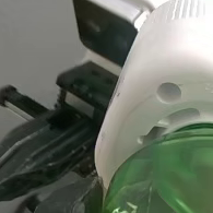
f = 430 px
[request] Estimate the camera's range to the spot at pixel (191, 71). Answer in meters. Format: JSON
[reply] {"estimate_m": 0.096}
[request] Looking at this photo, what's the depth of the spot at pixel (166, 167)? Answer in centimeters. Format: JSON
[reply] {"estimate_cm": 8.4}
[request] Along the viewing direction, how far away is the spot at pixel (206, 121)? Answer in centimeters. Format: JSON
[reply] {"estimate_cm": 9.5}
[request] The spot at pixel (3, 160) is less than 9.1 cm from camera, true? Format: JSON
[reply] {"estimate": false}
